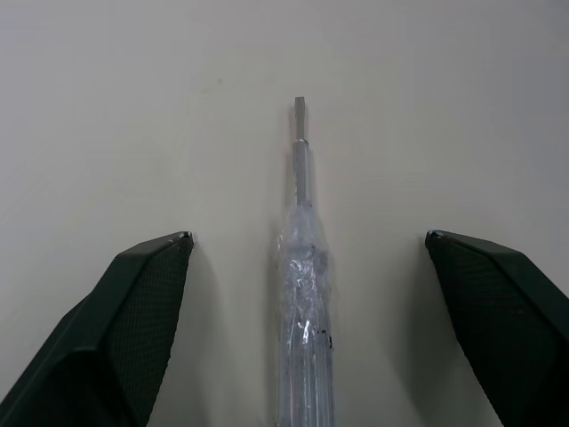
**How far is the spot at pixel (458, 409) to the spot at pixel (222, 239)? Measure in inches. Format: JSON**
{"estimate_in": 3.0}

**Range to the spot at pixel (254, 386)? Measure in inches. Format: JSON**
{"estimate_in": 3.5}

**How far apart, point to point, are the spot at pixel (372, 319) and the spot at pixel (184, 345)? Measure in inches. Format: JSON**
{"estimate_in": 2.0}

**What's the distance to the spot at pixel (450, 365) from the camera position? Measure in inches. Format: JSON**
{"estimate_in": 3.5}

**does the camera sit more than 5.5 inches from the spot at pixel (222, 239)
Format: JSON**
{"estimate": false}

